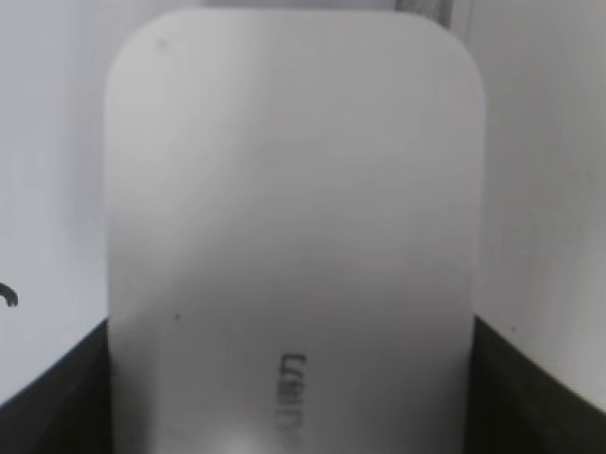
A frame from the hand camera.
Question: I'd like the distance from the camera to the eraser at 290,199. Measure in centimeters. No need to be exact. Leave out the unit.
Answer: 10

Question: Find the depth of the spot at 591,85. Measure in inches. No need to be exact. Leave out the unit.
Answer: 6

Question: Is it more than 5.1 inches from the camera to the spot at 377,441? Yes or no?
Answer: No.

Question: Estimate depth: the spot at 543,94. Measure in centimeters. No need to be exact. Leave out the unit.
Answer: 15

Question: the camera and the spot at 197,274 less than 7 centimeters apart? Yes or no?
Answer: No.

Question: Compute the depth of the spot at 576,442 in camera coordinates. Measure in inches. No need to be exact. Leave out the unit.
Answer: 3

